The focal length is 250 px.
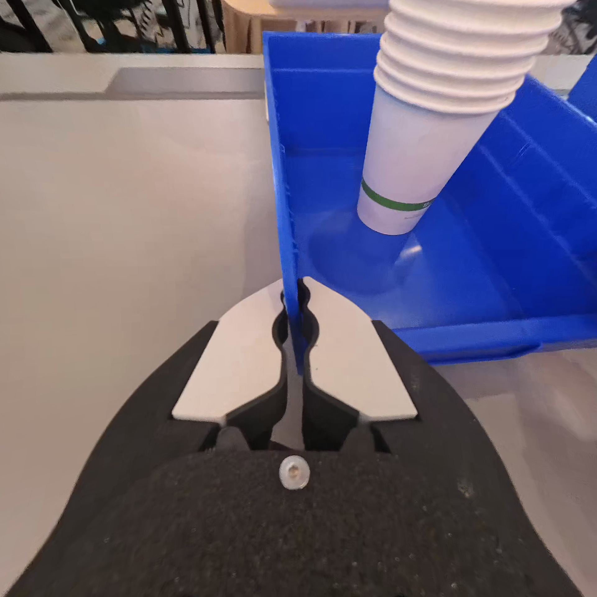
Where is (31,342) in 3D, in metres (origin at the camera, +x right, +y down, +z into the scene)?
(-0.201, 0.033, 0.189)

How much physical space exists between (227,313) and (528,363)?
22.7 centimetres

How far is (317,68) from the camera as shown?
0.244 metres

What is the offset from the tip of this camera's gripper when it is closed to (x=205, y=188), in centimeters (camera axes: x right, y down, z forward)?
(-10.3, -11.4, 13.9)

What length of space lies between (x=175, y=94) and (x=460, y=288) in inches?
19.14

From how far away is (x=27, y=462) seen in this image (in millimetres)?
152

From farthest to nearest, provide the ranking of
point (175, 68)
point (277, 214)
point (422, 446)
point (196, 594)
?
point (175, 68), point (277, 214), point (422, 446), point (196, 594)

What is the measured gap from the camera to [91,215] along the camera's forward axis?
257 mm

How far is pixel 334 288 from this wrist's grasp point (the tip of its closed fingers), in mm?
75

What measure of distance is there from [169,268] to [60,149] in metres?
0.254

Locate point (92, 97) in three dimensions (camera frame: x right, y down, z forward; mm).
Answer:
(-313, -306, 380)

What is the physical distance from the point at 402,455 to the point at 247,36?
5.569 ft

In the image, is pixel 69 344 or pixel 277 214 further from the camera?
pixel 69 344

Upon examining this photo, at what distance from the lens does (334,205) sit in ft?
0.854

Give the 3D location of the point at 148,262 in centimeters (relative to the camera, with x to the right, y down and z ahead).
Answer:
(-13.8, -3.3, 22.9)

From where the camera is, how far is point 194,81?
0.417 m

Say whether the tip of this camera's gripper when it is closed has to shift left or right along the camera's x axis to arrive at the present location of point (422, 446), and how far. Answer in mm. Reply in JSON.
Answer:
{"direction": "right", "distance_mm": 29}

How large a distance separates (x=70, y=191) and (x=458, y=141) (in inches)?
14.59

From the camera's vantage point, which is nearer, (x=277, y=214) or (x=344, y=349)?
(x=344, y=349)

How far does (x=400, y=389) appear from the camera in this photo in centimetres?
6.9

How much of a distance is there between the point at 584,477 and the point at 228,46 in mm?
1770

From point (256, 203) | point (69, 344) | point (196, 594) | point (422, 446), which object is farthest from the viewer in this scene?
point (256, 203)

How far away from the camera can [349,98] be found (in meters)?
0.264

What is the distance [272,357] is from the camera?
0.260 feet

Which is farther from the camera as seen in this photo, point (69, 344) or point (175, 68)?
point (175, 68)

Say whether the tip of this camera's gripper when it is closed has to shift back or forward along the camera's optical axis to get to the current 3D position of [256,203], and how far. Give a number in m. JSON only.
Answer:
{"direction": "forward", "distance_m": 0.130}

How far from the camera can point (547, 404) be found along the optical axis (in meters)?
0.176
